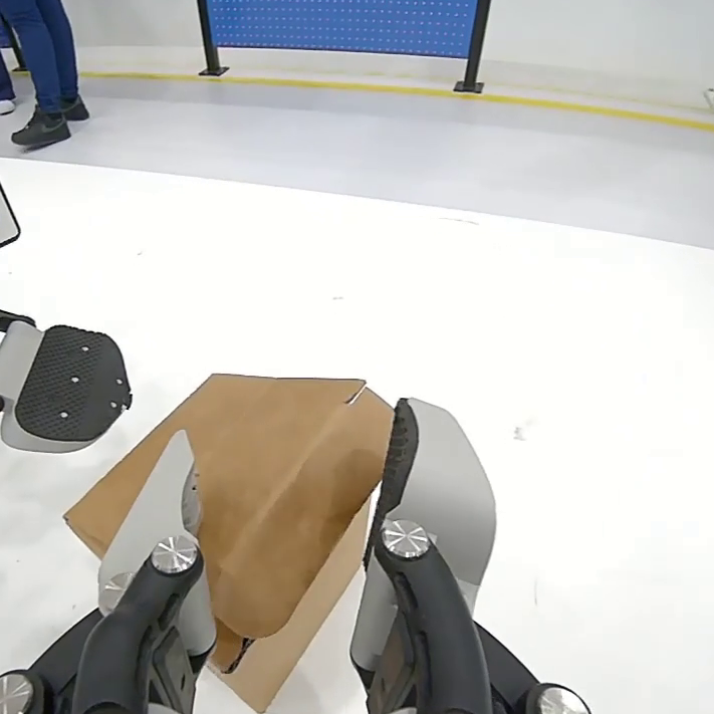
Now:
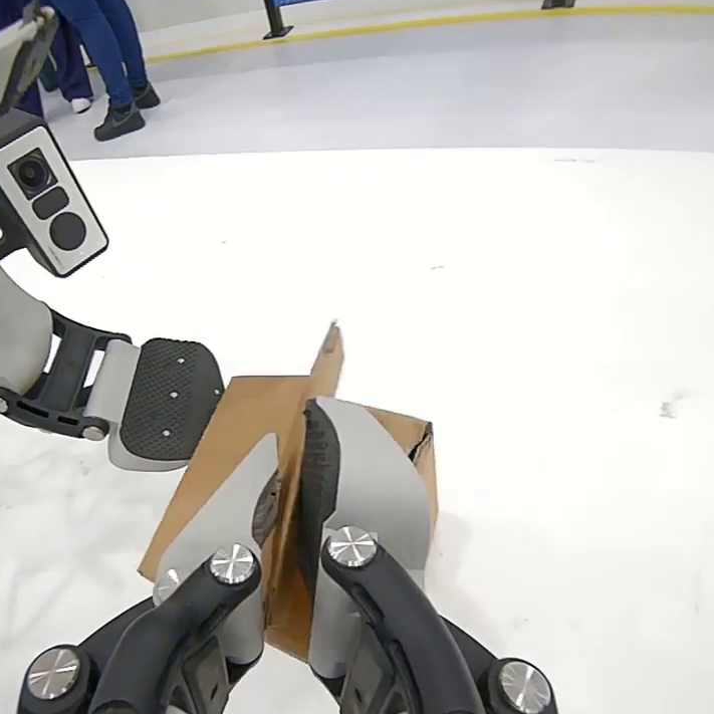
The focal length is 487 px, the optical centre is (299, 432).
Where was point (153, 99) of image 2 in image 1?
[82, 113]
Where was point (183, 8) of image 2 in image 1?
[121, 31]
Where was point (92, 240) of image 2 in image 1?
[3, 228]
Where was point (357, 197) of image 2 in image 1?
[274, 225]
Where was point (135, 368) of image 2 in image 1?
[36, 350]
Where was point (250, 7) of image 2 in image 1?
[189, 43]
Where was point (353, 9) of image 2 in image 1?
[288, 62]
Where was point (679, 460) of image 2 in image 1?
[536, 469]
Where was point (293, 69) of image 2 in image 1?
[226, 107]
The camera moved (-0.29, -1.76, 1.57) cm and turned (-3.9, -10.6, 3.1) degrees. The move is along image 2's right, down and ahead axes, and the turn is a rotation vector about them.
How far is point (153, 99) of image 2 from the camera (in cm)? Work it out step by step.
In image 1: (82, 113)
Lens distortion: too large to triangulate
Estimated depth ≈ 236.3 cm
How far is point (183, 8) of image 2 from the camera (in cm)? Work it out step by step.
In image 1: (121, 31)
Lens distortion: too large to triangulate
Estimated depth ≈ 264.8 cm
